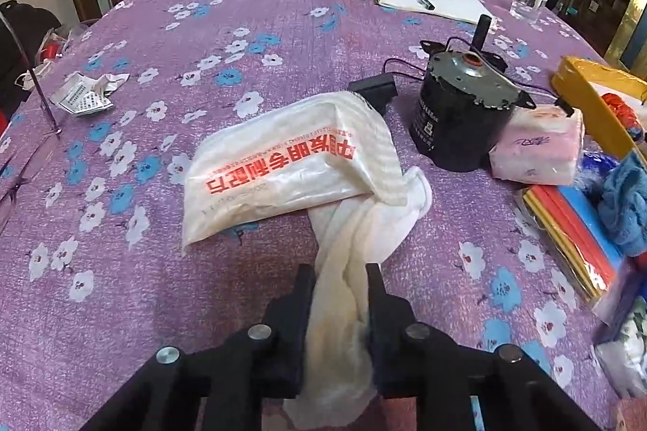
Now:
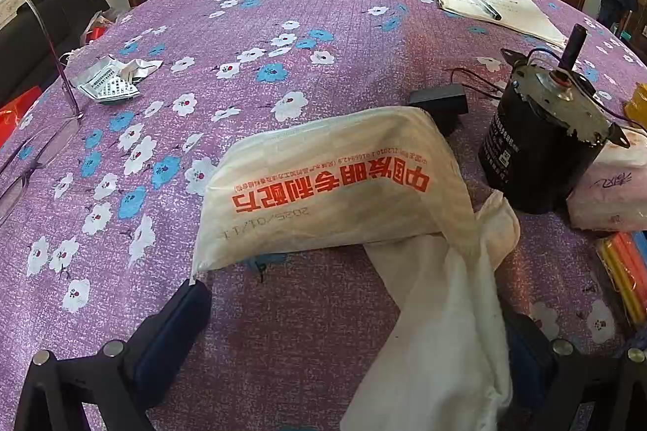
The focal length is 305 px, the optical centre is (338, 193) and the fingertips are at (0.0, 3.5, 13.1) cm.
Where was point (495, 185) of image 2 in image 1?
[423, 151]
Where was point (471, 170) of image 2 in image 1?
[402, 141]
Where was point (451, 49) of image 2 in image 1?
[386, 42]
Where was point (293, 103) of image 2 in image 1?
[250, 101]
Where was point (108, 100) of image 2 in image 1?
[85, 113]
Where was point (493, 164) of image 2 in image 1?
[420, 134]
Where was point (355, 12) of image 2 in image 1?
[299, 15]
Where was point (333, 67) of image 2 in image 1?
[282, 68]
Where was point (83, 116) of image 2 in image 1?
[61, 131]
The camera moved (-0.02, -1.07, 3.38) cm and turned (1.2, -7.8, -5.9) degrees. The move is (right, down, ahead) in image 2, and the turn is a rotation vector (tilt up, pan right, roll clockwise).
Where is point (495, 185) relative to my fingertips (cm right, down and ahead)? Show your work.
Same point in image 1: (423, 151)
Lens distortion: too large to triangulate
Estimated depth ≈ 13.9 cm
Right of the camera ≈ 7.9 cm
Down from the camera ≈ -0.4 cm
From the fingertips = (right, down, depth) - fingertips = (7.9, -0.4, 13.9) - (0.0, 3.5, 13.1) = (7.9, -3.9, 0.8) cm
Between the fingers? no
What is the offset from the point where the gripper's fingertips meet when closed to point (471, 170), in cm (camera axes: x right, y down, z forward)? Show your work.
Same point in image 1: (402, 141)
Lens distortion: too large to triangulate
Estimated depth ≈ 14.6 cm
Right of the camera ≈ 6.9 cm
Down from the camera ≈ -1.2 cm
From the fingertips = (right, down, depth) - fingertips = (6.9, -1.2, 14.6) - (0.0, 3.5, 13.1) = (6.9, -4.7, 1.5) cm
Between the fingers? no
